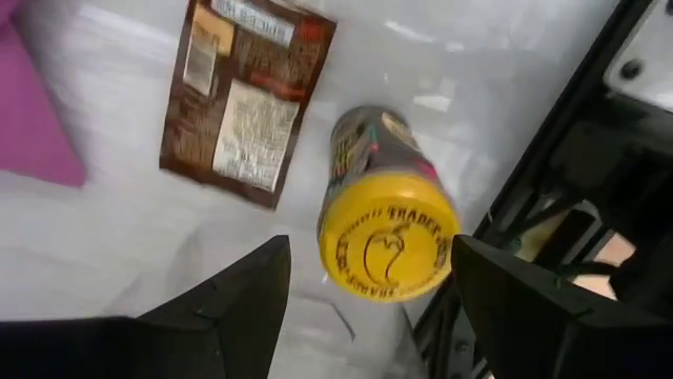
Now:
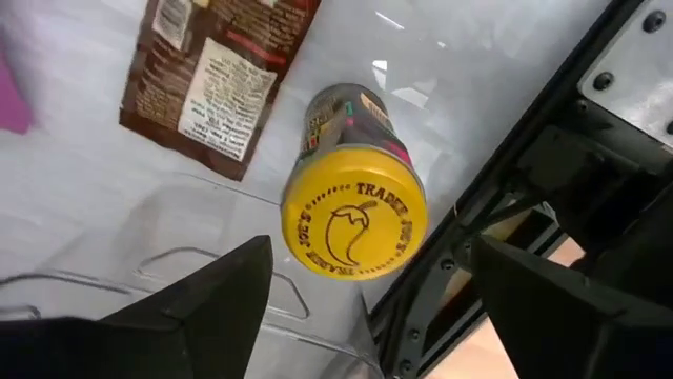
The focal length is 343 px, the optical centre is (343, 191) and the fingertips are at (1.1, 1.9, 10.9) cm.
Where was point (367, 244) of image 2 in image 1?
[404, 266]
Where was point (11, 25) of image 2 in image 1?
[61, 92]
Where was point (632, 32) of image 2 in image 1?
[656, 15]
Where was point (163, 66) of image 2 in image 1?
[195, 112]
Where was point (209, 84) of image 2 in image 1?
[238, 124]
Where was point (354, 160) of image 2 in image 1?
[383, 185]
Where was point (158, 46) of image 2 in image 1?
[189, 95]
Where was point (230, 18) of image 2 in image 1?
[251, 61]
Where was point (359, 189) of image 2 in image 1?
[391, 214]
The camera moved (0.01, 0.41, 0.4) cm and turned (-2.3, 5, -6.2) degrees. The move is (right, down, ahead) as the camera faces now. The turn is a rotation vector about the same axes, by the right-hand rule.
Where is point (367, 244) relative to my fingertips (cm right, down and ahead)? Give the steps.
Same point in image 1: (404, 266)
Lens distortion: small
Without the rotation = (404, 266) rotated by (2.3, -5, 6.2) degrees = (366, 255)
Shift in y = 255 - 244 = 11 px
Pixels from centre = 255 - 191 = 64 px
Depth = (focal length · move down - pixels from centre · move ahead) / shift = (343 · 0.41 - 64 · 0.4) / 11 = (140.63 - 25.6) / 11 = 115.03 / 11 = 10.5 cm
Right of the camera = (x - centre x) · depth / focal length = (367 - 343) · 10.5 / 343 = 0.7 cm
Down from the camera = (y - centre y) · depth / focal length = (244 - 191) · 10.5 / 343 = 1.6 cm
From the fingertips = (right, down, depth) - fingertips = (0.7, 1.6, 10.5) - (1.1, 1.9, 10.9) = (-0.4, -0.3, -0.4) cm
Between the fingers? yes
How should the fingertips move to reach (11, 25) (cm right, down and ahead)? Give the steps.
Same point in image 1: (61, 92)
Lens distortion: small
Without the rotation = (61, 92) rotated by (2.3, -5, 6.2) degrees = (17, 34)
Shift in y = 34 - 25 = 9 px, too small to triangulate
Depth ≈ 17.9 cm
Right of the camera ≈ -17.5 cm
Down from the camera ≈ -8.7 cm
From the fingertips = (right, down, depth) - fingertips = (-17.5, -8.7, 17.9) - (1.1, 1.9, 10.9) = (-18.6, -10.6, 7.0) cm
Between the fingers? no
